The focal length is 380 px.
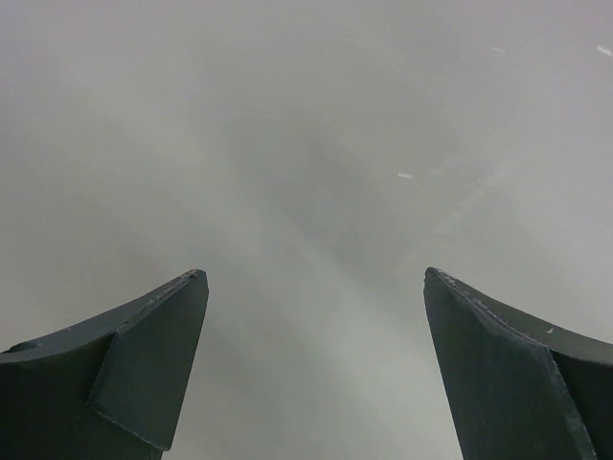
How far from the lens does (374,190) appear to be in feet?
0.800

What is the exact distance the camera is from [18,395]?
0.186ft

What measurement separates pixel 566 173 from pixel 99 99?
314 mm

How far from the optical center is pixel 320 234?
0.246 m

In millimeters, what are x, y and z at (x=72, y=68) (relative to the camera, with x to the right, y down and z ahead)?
(-163, -111, 253)

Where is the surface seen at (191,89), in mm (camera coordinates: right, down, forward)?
(-80, -94, 249)

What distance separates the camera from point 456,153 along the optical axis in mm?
241

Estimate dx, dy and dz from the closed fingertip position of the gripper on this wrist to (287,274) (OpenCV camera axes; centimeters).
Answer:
(-1.7, 1.0, 9.8)

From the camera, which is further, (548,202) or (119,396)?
(548,202)

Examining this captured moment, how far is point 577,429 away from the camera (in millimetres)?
63

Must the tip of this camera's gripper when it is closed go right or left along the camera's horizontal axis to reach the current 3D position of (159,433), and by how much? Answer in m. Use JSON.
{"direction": "left", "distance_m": 0.044}

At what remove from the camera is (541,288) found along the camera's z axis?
241 millimetres

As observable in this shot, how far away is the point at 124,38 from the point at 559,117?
29.2cm

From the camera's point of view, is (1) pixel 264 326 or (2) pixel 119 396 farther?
(1) pixel 264 326

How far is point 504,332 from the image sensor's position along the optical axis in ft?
0.279

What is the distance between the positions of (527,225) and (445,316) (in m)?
0.154

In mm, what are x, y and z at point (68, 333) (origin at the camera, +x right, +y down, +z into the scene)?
(-56, 23, 85)

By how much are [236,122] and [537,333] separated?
215 mm

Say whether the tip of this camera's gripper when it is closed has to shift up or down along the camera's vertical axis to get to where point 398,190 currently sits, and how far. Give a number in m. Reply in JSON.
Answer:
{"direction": "up", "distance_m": 0.045}

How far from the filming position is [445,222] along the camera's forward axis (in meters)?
0.242

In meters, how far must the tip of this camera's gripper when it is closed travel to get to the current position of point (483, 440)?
0.077

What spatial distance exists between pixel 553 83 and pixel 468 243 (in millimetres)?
116

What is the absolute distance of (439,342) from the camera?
0.429 feet

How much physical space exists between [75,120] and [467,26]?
0.269 meters
